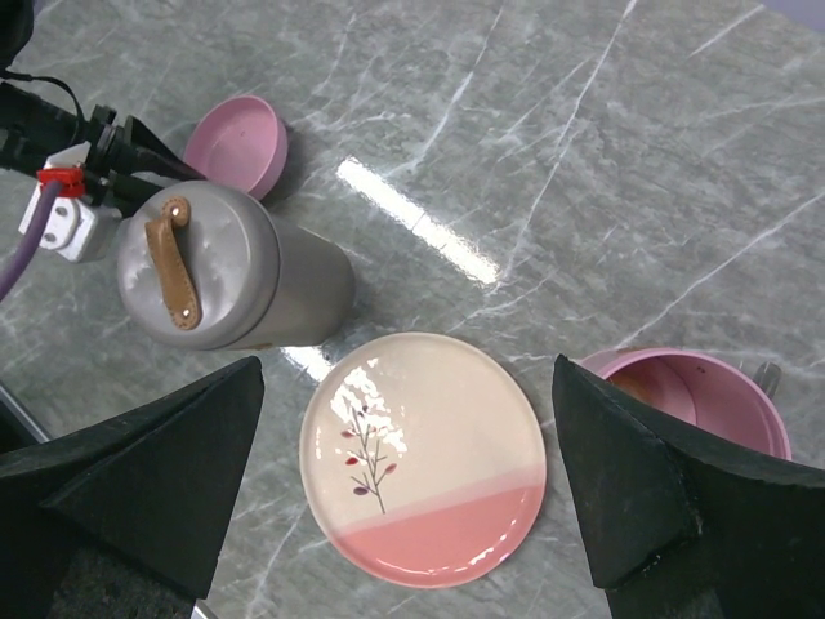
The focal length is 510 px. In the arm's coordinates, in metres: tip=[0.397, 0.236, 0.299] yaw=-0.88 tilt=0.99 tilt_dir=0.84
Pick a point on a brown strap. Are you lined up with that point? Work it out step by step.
Brown strap: at (182, 303)
Going straight down, the gripper lands at: (493, 361)
Offset right in the picture ≈ -0.170 m
Offset up in the picture ≈ 0.036 m
Picture right, in the arm's axes = (cos(yaw), sin(yaw)) = (cos(-0.88), sin(-0.88)) = (0.637, -0.771)
Picture up, in the arm's axes = (-sin(yaw), cos(yaw)) = (0.771, 0.637)
Move = offset right × picture right + offset up × picture up = -0.170 × (0.637, -0.771) + 0.036 × (0.771, 0.637) = (-0.081, 0.154) m
Goal = tip + move = (0.397, 0.236) + (-0.081, 0.154) = (0.316, 0.390) m
Distance to move = √((-0.081)² + 0.154²) = 0.174 m
Lined up (within 0.02 m)? 0.174 ≥ 0.02, so no
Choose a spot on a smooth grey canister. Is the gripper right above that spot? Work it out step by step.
Smooth grey canister: at (224, 277)
Going straight down, the gripper lands at: (493, 361)
Offset right in the picture ≈ -0.144 m
Offset up in the picture ≈ 0.052 m
Picture right, in the arm's axes = (cos(yaw), sin(yaw)) = (cos(-0.88), sin(-0.88)) = (0.637, -0.771)
Picture up, in the arm's axes = (-sin(yaw), cos(yaw)) = (0.771, 0.637)
Move = offset right × picture right + offset up × picture up = -0.144 × (0.637, -0.771) + 0.052 × (0.771, 0.637) = (-0.052, 0.144) m
Goal = tip + move = (0.397, 0.236) + (-0.052, 0.144) = (0.345, 0.380) m
Distance to move = √((-0.052)² + 0.144²) = 0.153 m
Lined up (within 0.02 m)? 0.153 ≥ 0.02, so no
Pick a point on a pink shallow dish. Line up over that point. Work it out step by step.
Pink shallow dish: at (236, 147)
Going straight down, the gripper lands at: (493, 361)
Offset right in the picture ≈ -0.245 m
Offset up in the picture ≈ 0.207 m
Picture right, in the arm's axes = (cos(yaw), sin(yaw)) = (cos(-0.88), sin(-0.88)) = (0.637, -0.771)
Picture up, in the arm's axes = (-sin(yaw), cos(yaw)) = (0.771, 0.637)
Move = offset right × picture right + offset up × picture up = -0.245 × (0.637, -0.771) + 0.207 × (0.771, 0.637) = (0.004, 0.321) m
Goal = tip + move = (0.397, 0.236) + (0.004, 0.321) = (0.401, 0.557) m
Distance to move = √(0.004² + 0.321²) = 0.321 m
Lined up to begin with (within 0.02 m)? 0.321 ≥ 0.02, so no
